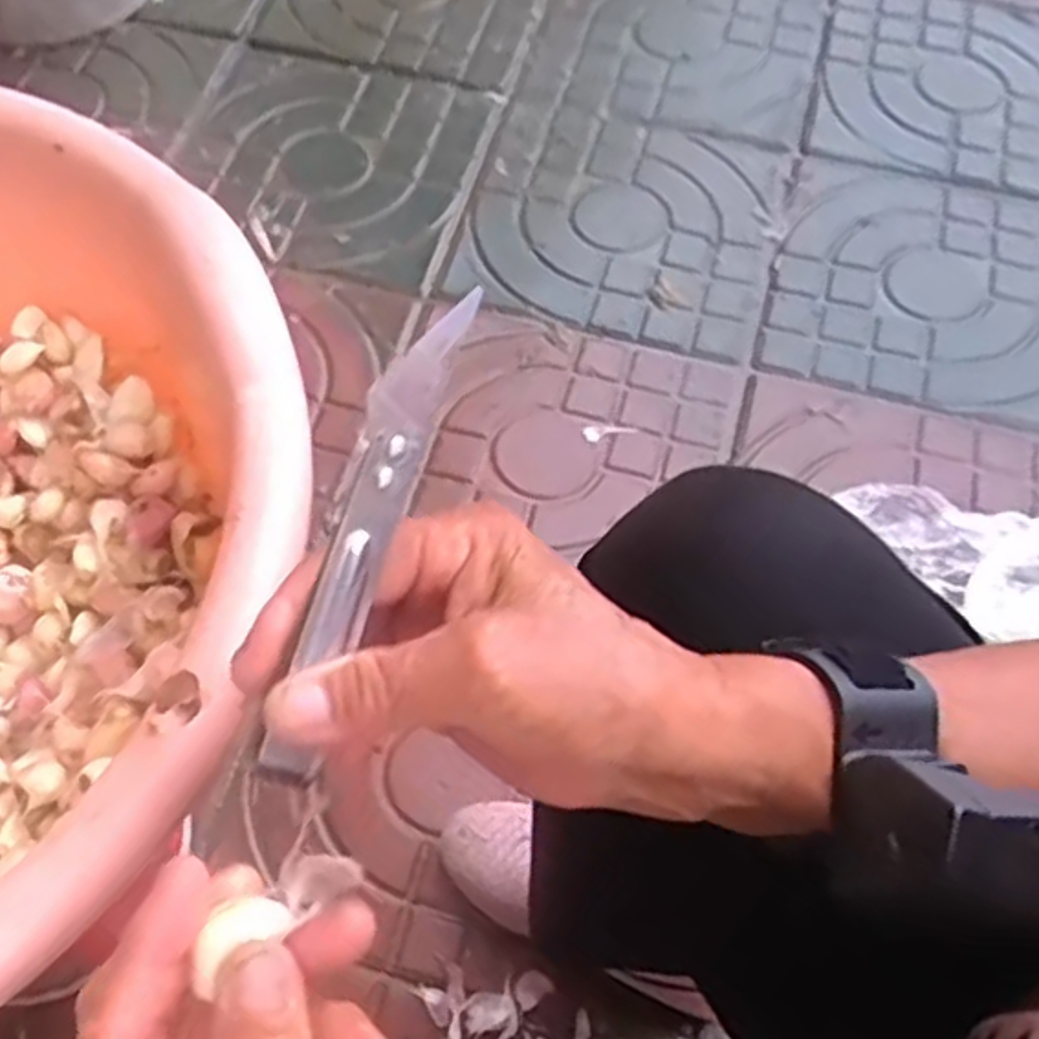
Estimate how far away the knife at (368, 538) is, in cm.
26.4
